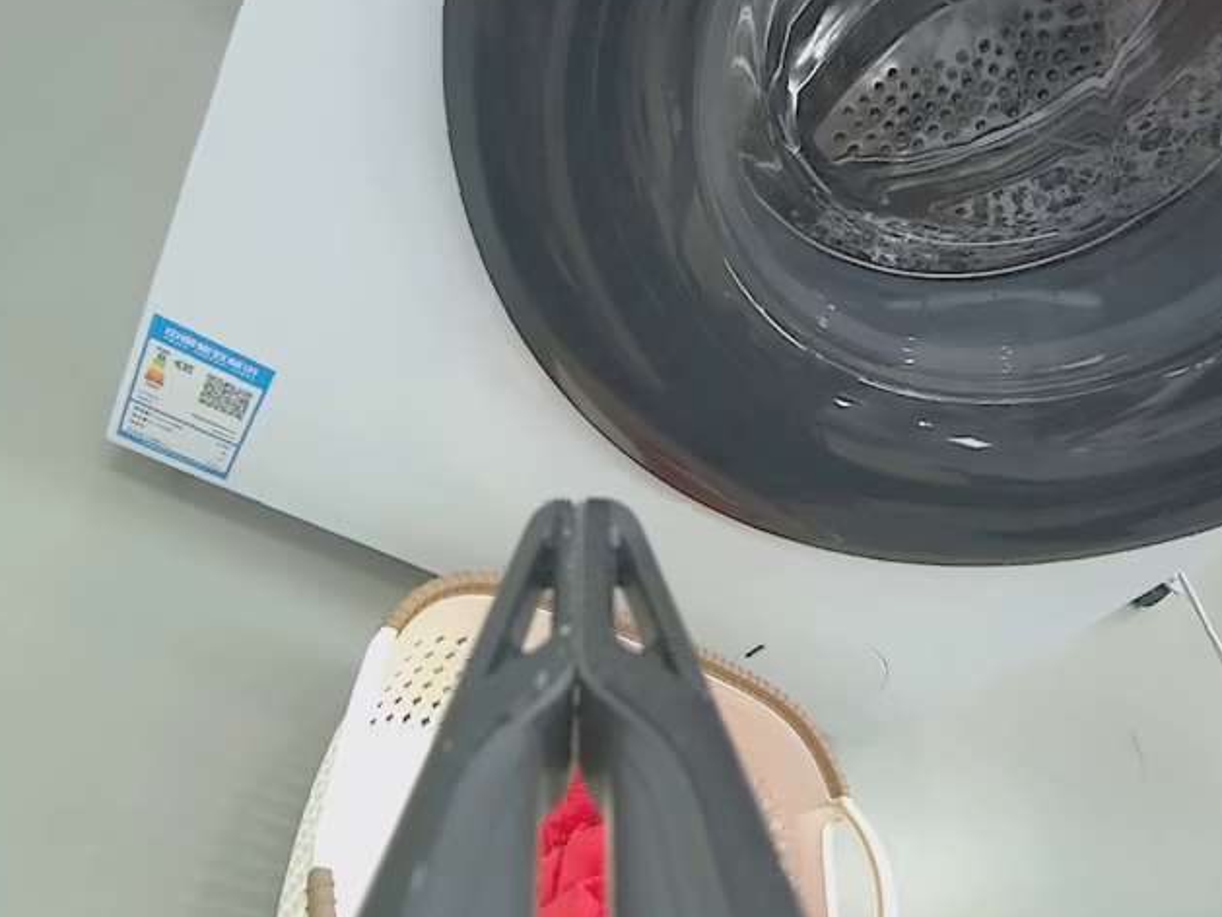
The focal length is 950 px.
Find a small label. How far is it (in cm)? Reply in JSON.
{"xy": [201, 385], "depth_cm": 51.9}
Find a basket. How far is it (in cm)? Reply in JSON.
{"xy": [424, 638], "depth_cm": 49.5}
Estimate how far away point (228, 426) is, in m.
0.54
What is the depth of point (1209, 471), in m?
0.48
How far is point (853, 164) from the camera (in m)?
0.43
